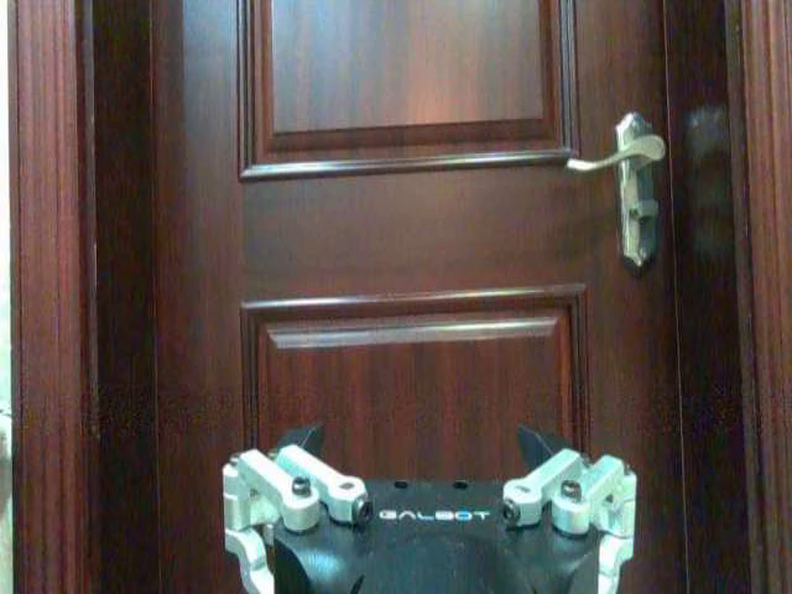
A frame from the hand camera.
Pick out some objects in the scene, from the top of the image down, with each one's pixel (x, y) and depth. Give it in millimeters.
- silver metal door handle: [637, 147]; 477 mm
- brown wooden door: [370, 222]; 527 mm

